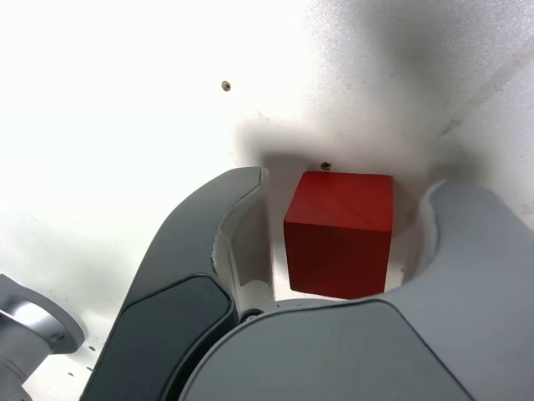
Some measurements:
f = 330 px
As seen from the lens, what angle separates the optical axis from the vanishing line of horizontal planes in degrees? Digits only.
51
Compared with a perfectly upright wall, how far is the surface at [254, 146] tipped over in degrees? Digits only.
90
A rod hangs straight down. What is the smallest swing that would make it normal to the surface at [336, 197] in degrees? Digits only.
89
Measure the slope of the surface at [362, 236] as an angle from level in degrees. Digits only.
6
